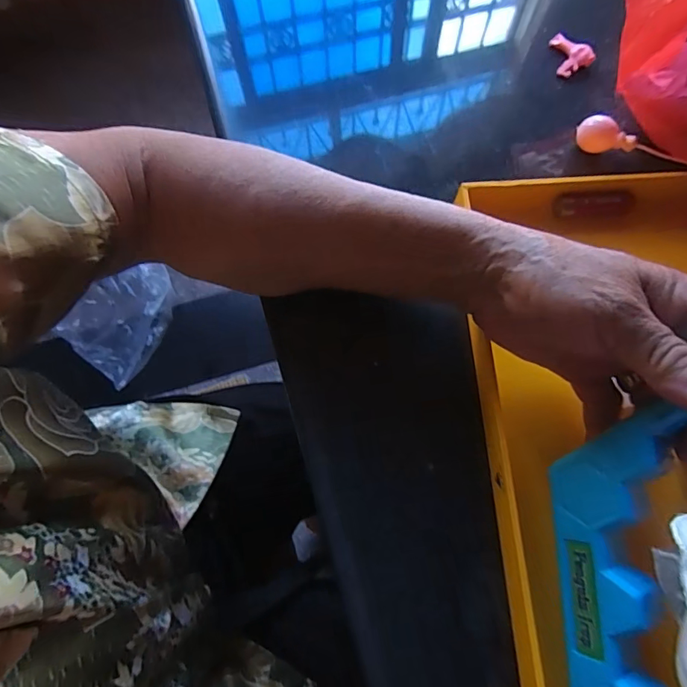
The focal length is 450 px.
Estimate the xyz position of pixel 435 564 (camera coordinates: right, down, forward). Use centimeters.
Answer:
(4.8, 11.6, 23.7)

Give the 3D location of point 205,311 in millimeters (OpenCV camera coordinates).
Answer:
(-335, -78, 1091)

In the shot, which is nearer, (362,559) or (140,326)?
(362,559)

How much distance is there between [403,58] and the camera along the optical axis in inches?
87.54

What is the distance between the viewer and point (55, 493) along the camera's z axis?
0.717 ft

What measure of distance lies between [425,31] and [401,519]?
248.3 cm

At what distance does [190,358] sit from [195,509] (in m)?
0.696

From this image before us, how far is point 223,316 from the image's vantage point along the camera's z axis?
109.4 centimetres

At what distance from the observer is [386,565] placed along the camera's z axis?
23.8 centimetres

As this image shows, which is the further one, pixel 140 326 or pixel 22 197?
pixel 140 326

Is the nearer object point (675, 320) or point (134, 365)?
point (675, 320)

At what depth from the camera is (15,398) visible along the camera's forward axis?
8.00 inches

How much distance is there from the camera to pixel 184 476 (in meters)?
0.426

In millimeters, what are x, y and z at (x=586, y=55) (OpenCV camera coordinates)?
(180, -213, 333)

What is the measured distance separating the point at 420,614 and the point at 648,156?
321 millimetres

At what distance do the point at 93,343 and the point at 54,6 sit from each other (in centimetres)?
102.8

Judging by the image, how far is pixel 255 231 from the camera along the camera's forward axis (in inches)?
9.42

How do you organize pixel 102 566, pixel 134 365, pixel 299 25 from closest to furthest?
1. pixel 102 566
2. pixel 134 365
3. pixel 299 25

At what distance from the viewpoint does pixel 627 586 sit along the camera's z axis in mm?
191

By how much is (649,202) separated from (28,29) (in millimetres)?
1747

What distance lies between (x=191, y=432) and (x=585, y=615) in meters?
0.376

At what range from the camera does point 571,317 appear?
0.187m

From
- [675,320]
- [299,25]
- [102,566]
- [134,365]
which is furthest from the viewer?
[299,25]
